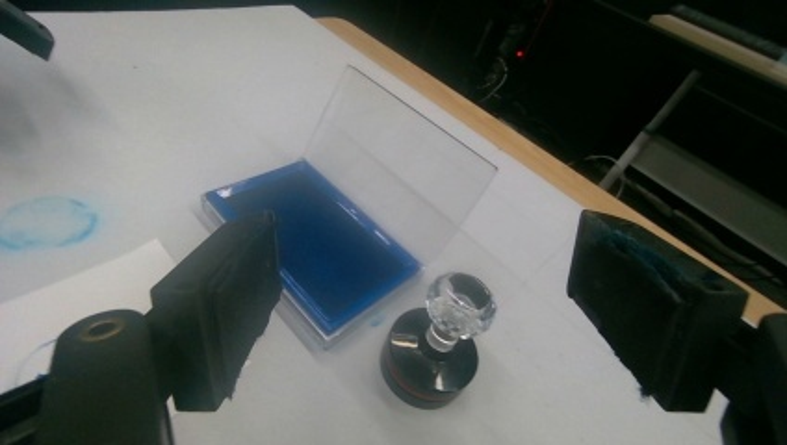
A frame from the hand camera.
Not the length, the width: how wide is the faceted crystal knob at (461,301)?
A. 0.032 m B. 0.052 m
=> A
